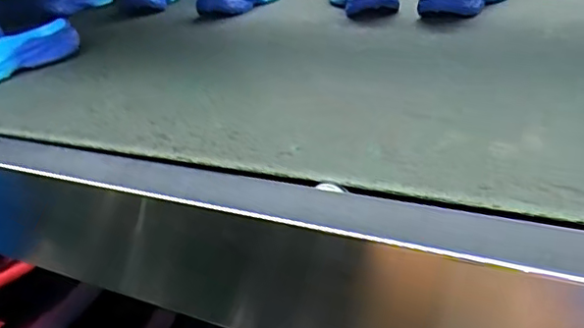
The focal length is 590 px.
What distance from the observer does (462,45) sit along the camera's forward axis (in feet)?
2.06

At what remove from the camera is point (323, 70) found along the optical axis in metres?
0.62

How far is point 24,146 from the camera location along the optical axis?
0.49 metres

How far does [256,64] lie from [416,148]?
0.999 feet

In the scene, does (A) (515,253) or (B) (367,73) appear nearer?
(A) (515,253)

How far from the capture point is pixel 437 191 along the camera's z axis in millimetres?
351

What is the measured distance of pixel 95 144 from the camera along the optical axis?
0.50m

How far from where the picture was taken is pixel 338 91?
544 mm

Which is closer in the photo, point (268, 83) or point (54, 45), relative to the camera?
point (268, 83)

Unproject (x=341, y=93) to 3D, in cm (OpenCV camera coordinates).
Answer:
(4.5, -6.4, 53.8)

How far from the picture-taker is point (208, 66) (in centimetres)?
67.6

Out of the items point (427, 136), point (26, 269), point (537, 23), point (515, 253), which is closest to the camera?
point (515, 253)

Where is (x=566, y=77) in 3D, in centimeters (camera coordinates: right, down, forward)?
(23.3, -7.4, 49.8)

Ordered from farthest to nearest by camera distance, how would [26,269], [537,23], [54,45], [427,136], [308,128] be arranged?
[26,269], [54,45], [537,23], [308,128], [427,136]

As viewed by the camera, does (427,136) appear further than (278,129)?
No

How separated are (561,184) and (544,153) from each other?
0.04m

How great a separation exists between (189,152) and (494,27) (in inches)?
16.51

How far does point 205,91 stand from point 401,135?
9.13 inches

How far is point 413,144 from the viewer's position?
1.354 ft

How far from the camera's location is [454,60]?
581 millimetres

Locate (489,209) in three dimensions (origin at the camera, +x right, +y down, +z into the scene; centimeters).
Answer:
(11.0, 2.5, 32.8)

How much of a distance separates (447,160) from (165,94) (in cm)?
30.8

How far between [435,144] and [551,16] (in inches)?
15.70
